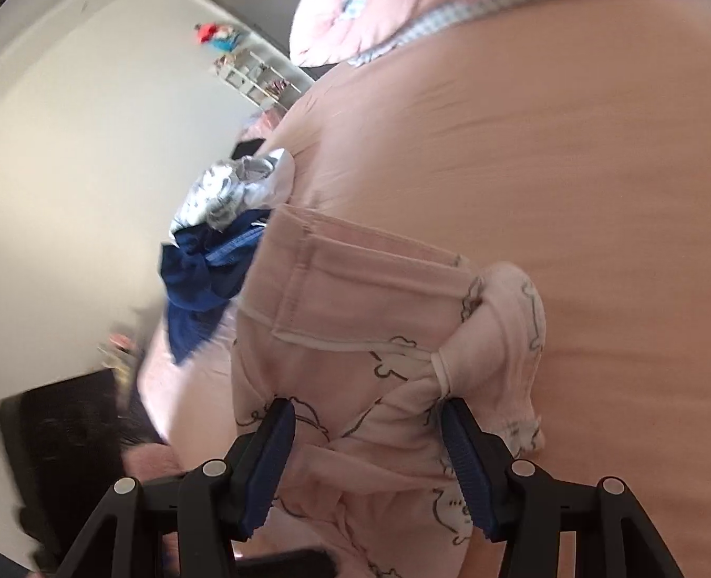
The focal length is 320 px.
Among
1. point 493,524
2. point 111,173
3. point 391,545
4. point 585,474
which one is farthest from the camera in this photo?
point 111,173

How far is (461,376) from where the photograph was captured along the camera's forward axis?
0.325 ft

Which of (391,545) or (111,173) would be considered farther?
(111,173)

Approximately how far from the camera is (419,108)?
341 mm

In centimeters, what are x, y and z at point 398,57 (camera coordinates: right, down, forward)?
(8.4, -49.2, 55.1)

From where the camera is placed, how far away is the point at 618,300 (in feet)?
0.35

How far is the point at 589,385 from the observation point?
0.330ft

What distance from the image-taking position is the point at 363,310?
0.12m

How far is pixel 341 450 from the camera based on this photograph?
0.365 feet

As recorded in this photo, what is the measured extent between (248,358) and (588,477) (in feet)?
0.45

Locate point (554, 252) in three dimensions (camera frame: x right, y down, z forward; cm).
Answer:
(10.0, -2.0, 14.2)

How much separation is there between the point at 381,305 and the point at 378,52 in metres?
0.74

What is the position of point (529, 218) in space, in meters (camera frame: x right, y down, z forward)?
(0.098, -0.042, 0.163)

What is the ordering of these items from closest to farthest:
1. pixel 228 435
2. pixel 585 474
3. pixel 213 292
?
pixel 585 474, pixel 228 435, pixel 213 292

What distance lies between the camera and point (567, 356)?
0.374ft

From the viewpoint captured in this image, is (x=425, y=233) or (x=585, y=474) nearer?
(x=585, y=474)

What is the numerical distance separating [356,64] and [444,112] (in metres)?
0.56

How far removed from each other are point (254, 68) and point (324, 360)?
256.1 cm

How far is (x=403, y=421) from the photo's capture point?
106mm

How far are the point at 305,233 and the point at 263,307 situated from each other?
0.03m

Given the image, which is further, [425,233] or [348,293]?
[425,233]

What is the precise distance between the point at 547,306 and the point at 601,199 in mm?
73

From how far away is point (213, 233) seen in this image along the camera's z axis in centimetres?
44.8
